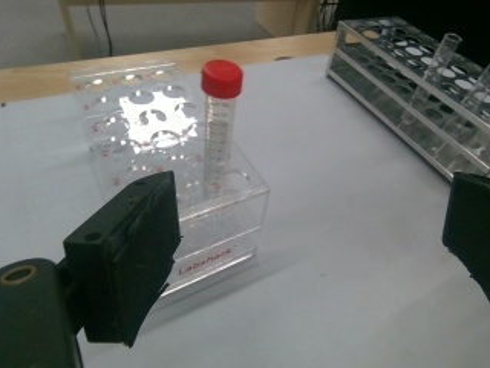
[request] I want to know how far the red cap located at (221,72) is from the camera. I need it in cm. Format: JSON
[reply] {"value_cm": 16.4}
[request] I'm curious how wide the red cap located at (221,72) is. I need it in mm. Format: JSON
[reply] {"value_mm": 19}
